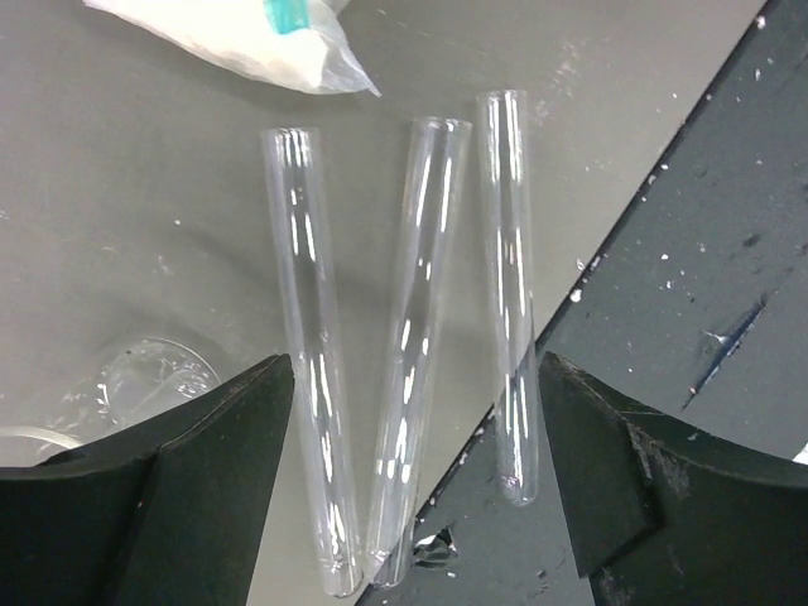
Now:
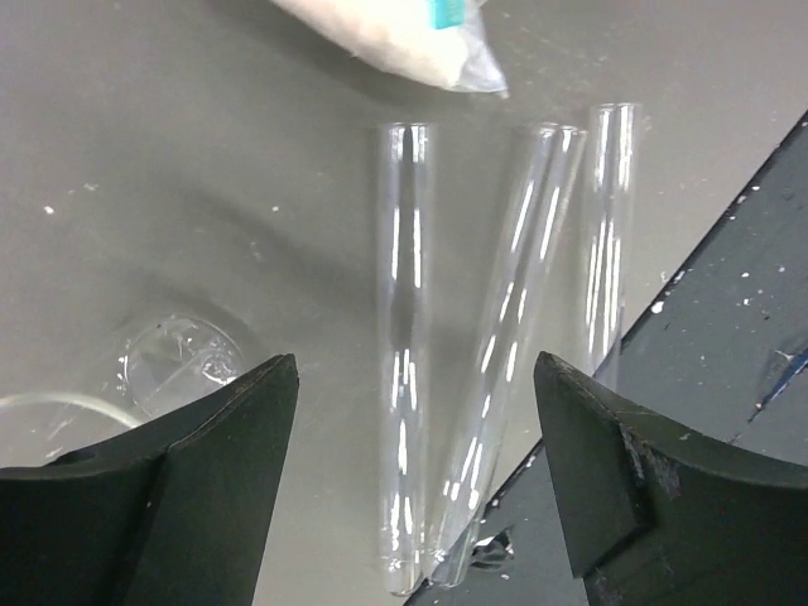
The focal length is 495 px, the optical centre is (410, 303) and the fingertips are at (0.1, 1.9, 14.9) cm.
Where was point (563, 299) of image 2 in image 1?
[472, 294]
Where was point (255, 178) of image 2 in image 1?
[156, 193]
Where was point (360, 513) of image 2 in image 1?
[293, 517]
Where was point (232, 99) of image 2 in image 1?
[123, 117]
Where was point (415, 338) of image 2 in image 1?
[327, 344]
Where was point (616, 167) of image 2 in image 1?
[509, 156]
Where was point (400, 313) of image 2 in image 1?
[308, 319]
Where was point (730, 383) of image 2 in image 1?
[661, 368]
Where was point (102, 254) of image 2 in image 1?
[19, 279]
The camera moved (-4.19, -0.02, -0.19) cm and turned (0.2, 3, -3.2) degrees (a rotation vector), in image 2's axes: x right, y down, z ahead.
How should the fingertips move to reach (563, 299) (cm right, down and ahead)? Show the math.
Same point in image 1: (472, 294)
Lens distortion: small
Without the rotation = (472, 294) rotated by (-0.2, -3, 3.2) degrees = (446, 299)
Disparity in x = 446 - 563 = -117 px
Pixels from centre = 446 - 410 = 36 px
Depth = (focal length · move right - pixels from centre · move ahead) / disparity = (495 · (-4.19) - 36 · (-0.19)) / (-117) = (-2074.05 - (-6.84)) / (-117) = -2067.21 / (-117) = 17.7 cm
Right of the camera = (x - centre x) · depth / focal length = (563 - 410) · 17.7 / 495 = 5.5 cm
Down from the camera = (y - centre y) · depth / focal length = (299 - 303) · 17.7 / 495 = -0.1 cm
From the fingertips = (right, down, depth) - fingertips = (5.5, -0.1, 17.7) - (0.1, 1.9, 14.9) = (5.4, -2.0, 2.8) cm
Between the fingers? no
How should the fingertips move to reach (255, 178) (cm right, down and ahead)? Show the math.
Same point in image 1: (156, 193)
Lens distortion: small
Without the rotation = (156, 193) rotated by (-0.2, -3, 3.2) degrees = (129, 177)
Disparity in x = 129 - 255 = -126 px
Pixels from centre = 129 - 410 = -281 px
Depth = (focal length · move right - pixels from centre · move ahead) / disparity = (495 · (-4.19) - (-281) · (-0.19)) / (-126) = (-2074.05 - 53.39) / (-126) = -2127.44 / (-126) = 16.9 cm
Right of the camera = (x - centre x) · depth / focal length = (255 - 410) · 16.9 / 495 = -5.3 cm
Down from the camera = (y - centre y) · depth / focal length = (178 - 303) · 16.9 / 495 = -4.3 cm
From the fingertips = (right, down, depth) - fingertips = (-5.3, -4.3, 16.9) - (0.1, 1.9, 14.9) = (-5.4, -6.2, 2.0) cm
Between the fingers? no
